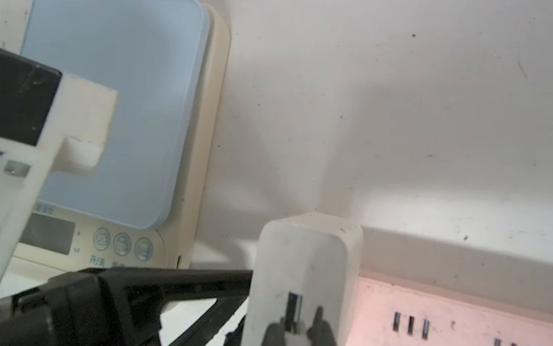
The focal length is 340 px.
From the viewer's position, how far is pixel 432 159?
18.3 cm

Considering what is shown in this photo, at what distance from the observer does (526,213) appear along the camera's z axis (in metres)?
0.169

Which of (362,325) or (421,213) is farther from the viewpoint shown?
(421,213)

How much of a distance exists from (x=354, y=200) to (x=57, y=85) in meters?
0.148

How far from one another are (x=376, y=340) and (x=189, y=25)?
18.1 cm

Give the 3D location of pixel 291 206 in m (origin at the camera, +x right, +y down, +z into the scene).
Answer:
(0.010, 0.018, 0.203)

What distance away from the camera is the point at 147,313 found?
11.6cm

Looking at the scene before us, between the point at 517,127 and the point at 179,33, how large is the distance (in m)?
0.192

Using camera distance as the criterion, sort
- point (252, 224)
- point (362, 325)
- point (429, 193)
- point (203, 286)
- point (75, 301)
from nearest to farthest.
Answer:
point (75, 301) → point (203, 286) → point (362, 325) → point (429, 193) → point (252, 224)

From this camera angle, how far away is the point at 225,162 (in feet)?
0.713

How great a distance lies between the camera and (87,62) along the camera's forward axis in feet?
0.687

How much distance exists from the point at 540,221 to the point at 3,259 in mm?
222

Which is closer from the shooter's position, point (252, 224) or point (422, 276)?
point (422, 276)

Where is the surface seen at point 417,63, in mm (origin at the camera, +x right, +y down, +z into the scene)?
(82, -59, 189)

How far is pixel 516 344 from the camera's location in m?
0.144

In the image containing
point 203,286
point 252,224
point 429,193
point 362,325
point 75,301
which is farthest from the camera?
point 252,224

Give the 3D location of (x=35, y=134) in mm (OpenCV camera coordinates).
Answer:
(-81, -13, 120)

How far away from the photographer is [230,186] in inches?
8.47

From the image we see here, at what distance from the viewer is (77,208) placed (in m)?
0.205

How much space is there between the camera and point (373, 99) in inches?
7.65

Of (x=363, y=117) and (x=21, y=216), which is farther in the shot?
(x=363, y=117)

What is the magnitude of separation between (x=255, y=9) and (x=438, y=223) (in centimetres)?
16.6
